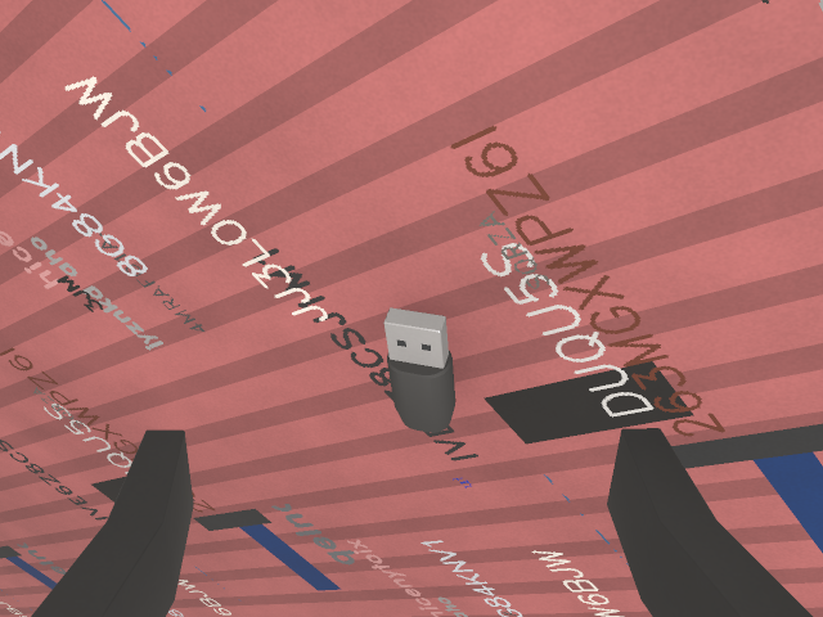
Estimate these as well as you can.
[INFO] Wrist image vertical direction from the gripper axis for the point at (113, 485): down
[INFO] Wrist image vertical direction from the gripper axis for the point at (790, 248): up
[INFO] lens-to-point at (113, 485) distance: 31.1 cm
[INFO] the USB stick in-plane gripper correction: 0.6 cm to the right; 0.1 cm up
